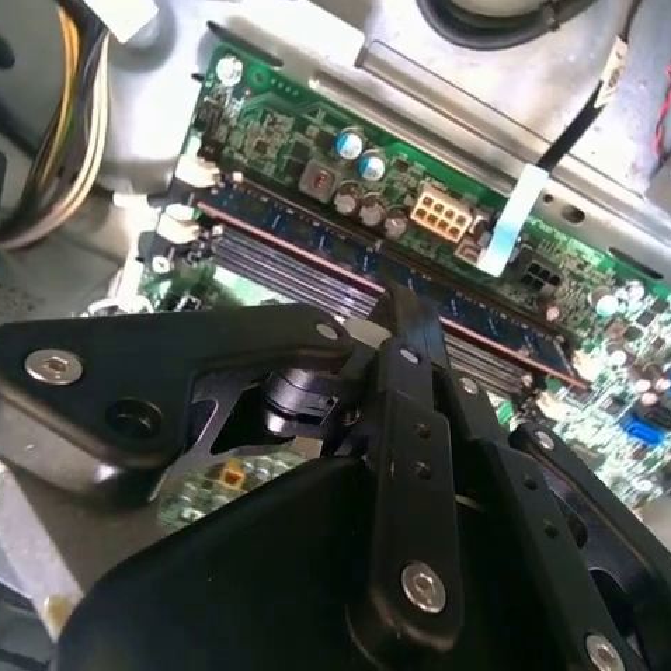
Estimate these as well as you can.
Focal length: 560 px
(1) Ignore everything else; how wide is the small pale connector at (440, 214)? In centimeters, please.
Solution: About 1.3 centimeters, judging by the image.
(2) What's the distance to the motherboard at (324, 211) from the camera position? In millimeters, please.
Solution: Roughly 186 millimeters from the viewpoint.
